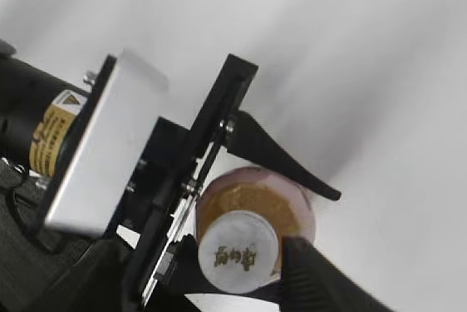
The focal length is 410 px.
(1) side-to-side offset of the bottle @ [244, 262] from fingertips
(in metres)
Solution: Right: 0.017 m.
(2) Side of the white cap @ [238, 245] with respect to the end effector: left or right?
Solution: Right.
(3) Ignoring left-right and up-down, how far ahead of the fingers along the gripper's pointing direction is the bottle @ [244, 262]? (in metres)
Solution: About 0.026 m.
